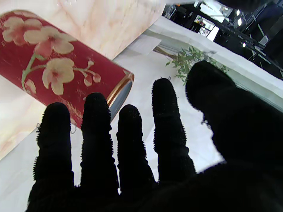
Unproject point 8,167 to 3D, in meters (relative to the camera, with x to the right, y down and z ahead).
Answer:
(-0.280, 0.129, 0.312)

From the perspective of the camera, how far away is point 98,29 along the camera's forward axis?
1.349 ft

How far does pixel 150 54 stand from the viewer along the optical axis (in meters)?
0.756

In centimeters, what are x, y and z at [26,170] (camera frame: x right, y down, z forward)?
(-24.4, 13.8, 32.1)

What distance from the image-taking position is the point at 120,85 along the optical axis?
17.5cm

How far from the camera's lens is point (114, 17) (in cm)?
45.4

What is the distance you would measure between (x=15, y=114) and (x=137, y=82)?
41.8cm

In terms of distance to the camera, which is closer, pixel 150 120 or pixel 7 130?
pixel 7 130

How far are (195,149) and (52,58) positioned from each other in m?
0.454

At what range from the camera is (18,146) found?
34.5 cm

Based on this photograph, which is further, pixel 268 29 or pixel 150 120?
pixel 268 29

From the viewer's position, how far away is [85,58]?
0.577 ft

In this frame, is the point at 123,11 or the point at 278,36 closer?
the point at 123,11

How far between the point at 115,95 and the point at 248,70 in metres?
0.858

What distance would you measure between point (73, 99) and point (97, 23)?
302 millimetres

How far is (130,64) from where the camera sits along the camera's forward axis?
68.6 centimetres

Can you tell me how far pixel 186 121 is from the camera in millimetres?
554

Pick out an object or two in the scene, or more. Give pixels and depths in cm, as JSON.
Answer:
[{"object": "box", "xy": [53, 67], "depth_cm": 16.9}]
